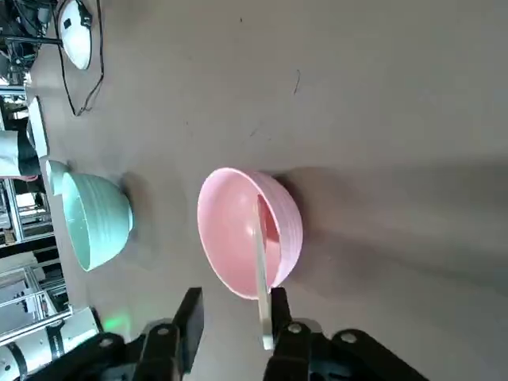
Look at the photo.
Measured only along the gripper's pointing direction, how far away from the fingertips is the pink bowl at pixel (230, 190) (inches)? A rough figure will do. 6
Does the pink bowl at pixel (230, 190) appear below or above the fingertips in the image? above
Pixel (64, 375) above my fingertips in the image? no
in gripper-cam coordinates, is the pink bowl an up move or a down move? up
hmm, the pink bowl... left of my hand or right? left
